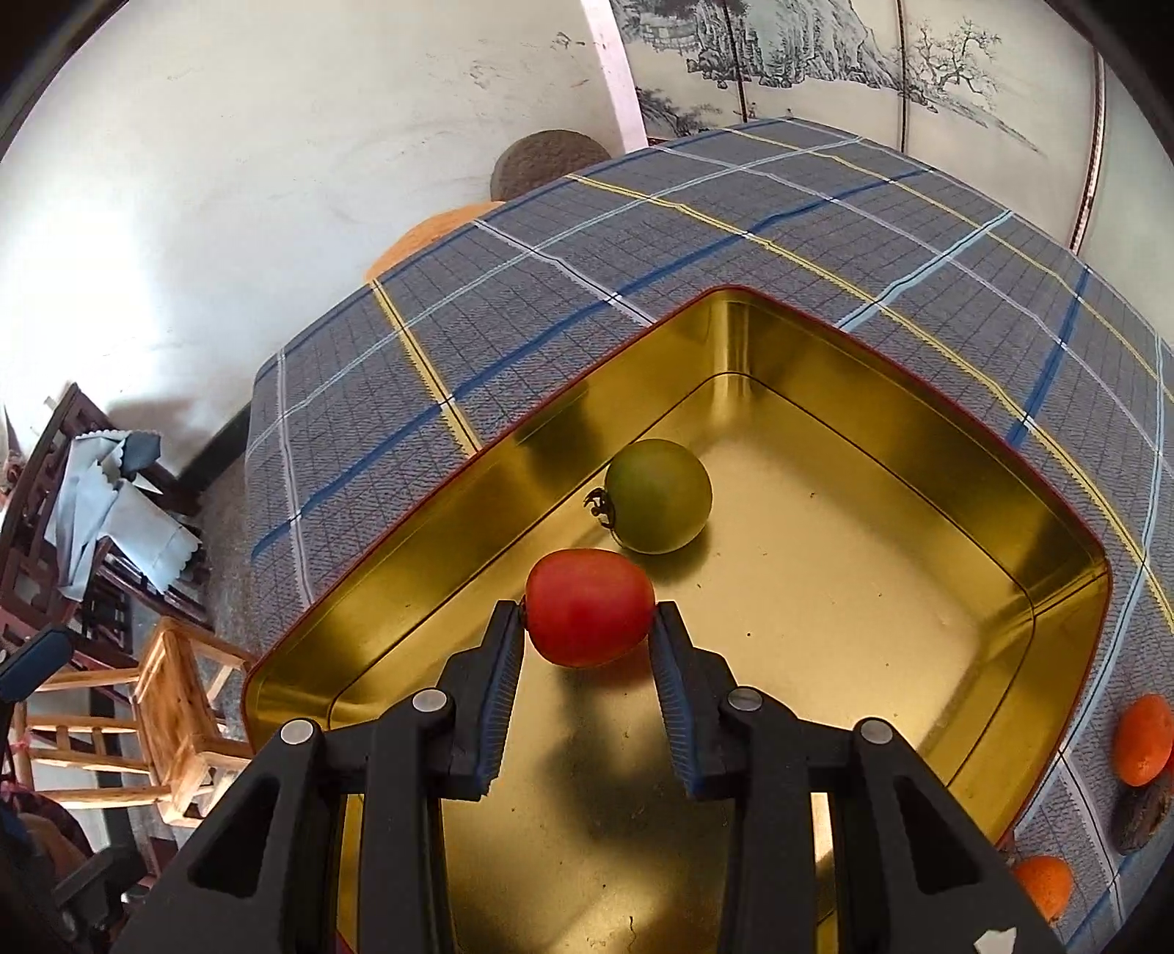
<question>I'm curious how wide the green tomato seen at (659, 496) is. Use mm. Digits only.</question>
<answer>35</answer>
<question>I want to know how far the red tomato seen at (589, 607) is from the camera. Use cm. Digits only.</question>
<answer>10.8</answer>
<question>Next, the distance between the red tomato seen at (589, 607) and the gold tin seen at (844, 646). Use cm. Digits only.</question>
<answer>8.6</answer>
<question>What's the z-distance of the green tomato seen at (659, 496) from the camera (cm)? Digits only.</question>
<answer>13.1</answer>
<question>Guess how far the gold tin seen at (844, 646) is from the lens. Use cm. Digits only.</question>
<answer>12.3</answer>
